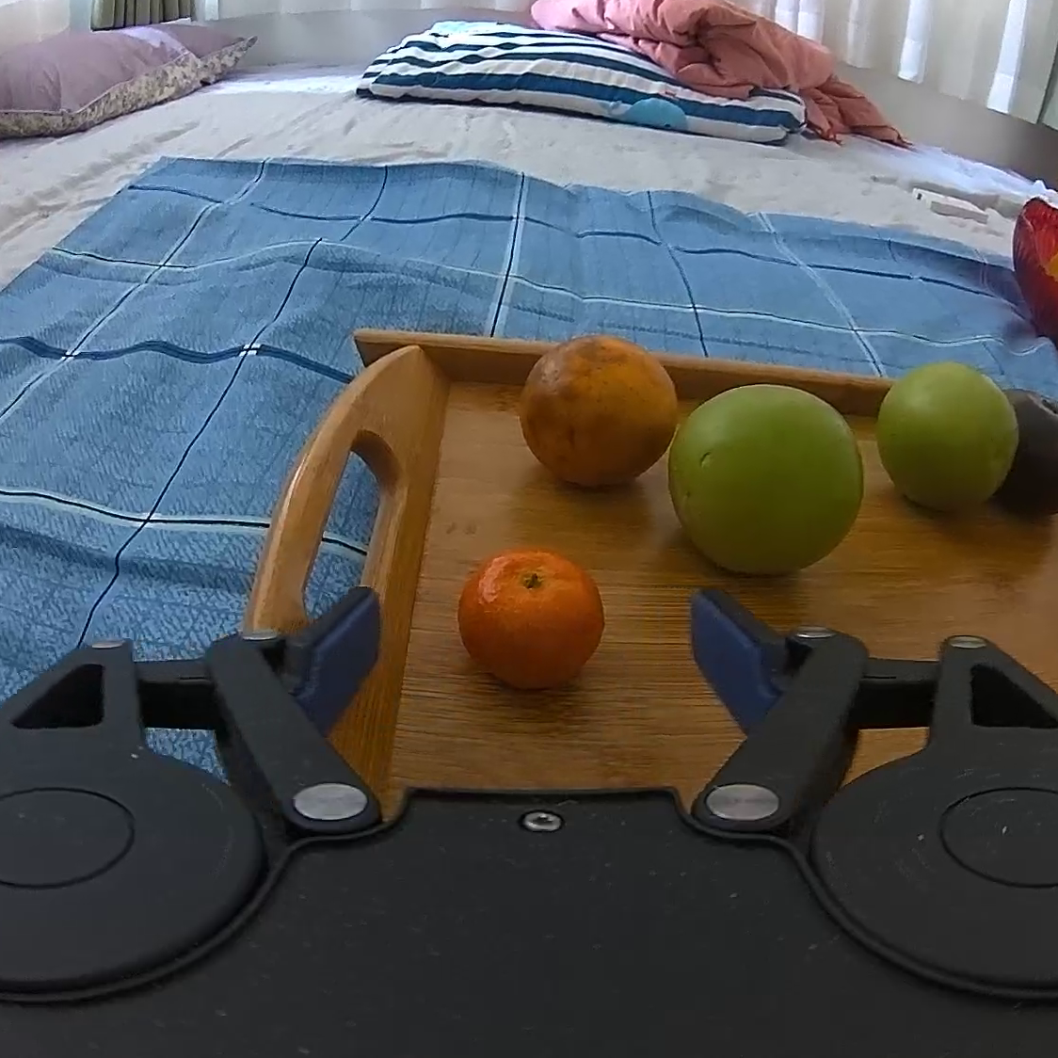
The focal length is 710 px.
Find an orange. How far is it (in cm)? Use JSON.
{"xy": [531, 610], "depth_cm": 16.4}
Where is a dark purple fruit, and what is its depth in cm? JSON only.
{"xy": [1053, 470], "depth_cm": 23.7}
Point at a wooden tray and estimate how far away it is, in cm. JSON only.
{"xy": [431, 410], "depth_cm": 26.6}
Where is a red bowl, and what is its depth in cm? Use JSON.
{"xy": [1043, 228], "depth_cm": 48.1}
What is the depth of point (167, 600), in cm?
18.4
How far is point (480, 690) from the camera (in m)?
0.174
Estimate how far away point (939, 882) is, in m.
0.043
